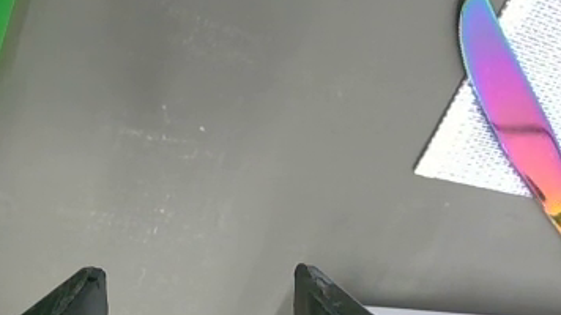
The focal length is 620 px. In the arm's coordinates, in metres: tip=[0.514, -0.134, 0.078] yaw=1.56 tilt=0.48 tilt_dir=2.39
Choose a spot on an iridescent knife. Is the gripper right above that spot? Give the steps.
Iridescent knife: at (512, 112)
Spot straight below the gripper: (142, 180)
Error right in the image ≈ 0.135 m
Error up in the image ≈ 0.007 m
Image right, in the arm's axes = (cos(yaw), sin(yaw)) = (cos(1.56), sin(1.56)) = (0.011, 1.000)
Image up, in the arm's axes = (-sin(yaw), cos(yaw)) = (-1.000, 0.011)
Move = error right × image right + error up × image up = 0.135 × (0.011, 1.000) + 0.007 × (-1.000, 0.011) = (-0.006, 0.135) m
Goal = tip + move = (0.514, -0.134) + (-0.006, 0.135) = (0.508, 0.001) m
Distance to move = √((-0.006)² + 0.135²) = 0.135 m
Lined up (within 0.02 m)? 0.135 ≥ 0.02, so no
